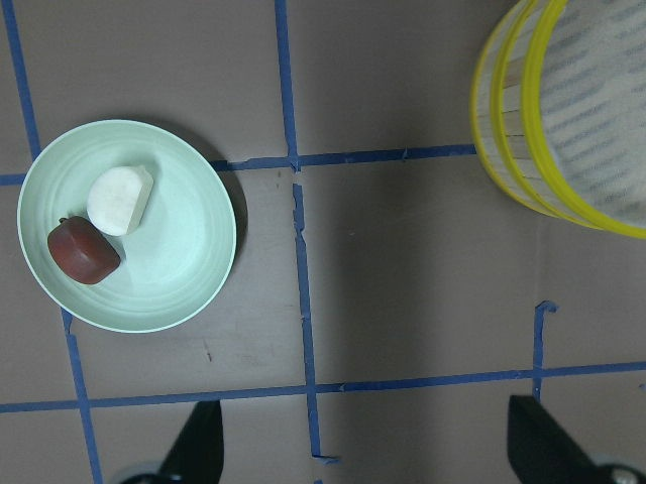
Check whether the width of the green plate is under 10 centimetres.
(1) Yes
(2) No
2
